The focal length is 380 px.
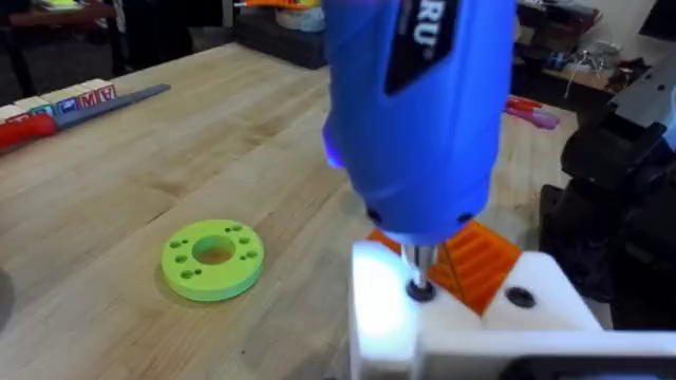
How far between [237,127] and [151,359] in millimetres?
373

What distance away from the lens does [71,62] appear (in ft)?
8.703

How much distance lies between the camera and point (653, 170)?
13.88 inches

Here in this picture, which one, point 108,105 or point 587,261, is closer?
point 587,261

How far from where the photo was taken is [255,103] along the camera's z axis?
0.655 meters

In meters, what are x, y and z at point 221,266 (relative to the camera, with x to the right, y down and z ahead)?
(-0.100, 0.064, 0.337)

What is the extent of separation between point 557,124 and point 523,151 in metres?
0.179

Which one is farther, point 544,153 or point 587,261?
point 544,153

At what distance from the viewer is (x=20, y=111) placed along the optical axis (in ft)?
1.579

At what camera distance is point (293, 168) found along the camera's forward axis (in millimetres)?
515

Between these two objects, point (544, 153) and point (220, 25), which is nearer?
point (544, 153)

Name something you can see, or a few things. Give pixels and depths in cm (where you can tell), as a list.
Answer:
- white mount [464,316]
- green disc [212,259]: 36.2 cm
- dark screw [419,289]

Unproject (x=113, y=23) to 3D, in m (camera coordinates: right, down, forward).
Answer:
(-1.390, -1.069, 2.412)

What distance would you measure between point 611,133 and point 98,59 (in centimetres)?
322.7

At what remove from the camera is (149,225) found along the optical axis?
392 millimetres

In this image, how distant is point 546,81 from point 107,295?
7.072 feet

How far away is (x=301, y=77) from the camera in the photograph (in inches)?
30.97

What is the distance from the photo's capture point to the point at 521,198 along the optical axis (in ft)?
1.752
